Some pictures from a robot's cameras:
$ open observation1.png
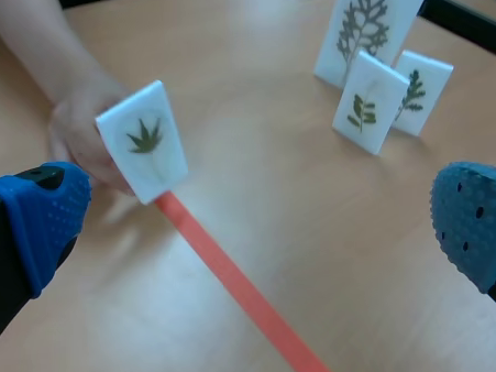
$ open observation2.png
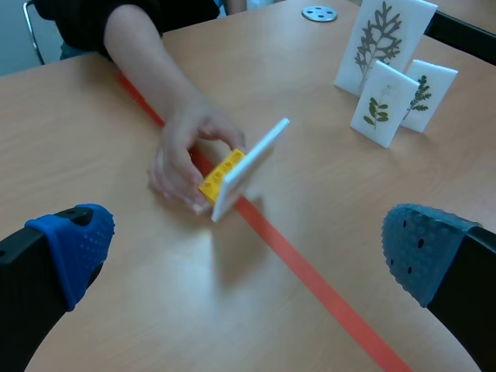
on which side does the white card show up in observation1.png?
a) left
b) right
a
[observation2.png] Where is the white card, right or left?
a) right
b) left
a
